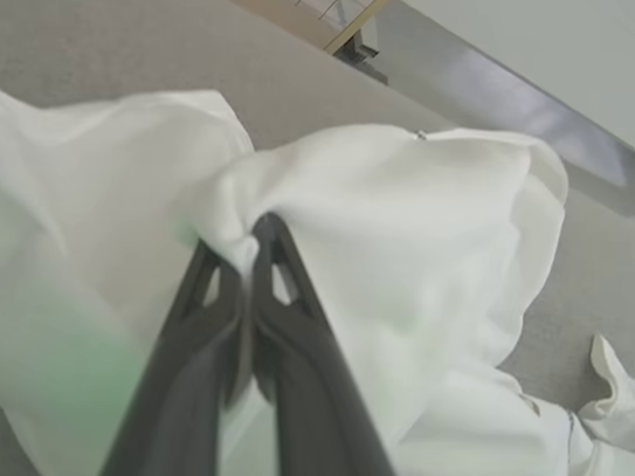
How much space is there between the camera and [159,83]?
284mm

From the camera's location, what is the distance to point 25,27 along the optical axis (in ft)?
0.81

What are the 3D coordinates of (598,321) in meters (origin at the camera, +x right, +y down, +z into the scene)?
(0.210, 0.062, 0.477)

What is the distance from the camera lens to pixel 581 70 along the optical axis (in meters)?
1.26

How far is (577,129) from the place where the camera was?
1.52 metres

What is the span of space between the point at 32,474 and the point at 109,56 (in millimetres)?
192

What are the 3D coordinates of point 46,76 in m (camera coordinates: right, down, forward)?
(-0.123, -0.074, 0.242)

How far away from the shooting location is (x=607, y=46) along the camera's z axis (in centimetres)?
120.7

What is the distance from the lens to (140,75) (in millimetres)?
278

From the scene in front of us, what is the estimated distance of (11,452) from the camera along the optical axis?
18.3 centimetres

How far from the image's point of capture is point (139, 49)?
11.26 inches

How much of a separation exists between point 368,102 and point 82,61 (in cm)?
20.1

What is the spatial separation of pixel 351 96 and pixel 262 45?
0.07m

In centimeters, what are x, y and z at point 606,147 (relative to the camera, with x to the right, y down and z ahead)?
(73.9, -23.8, 160.0)

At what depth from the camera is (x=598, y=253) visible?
0.53 m
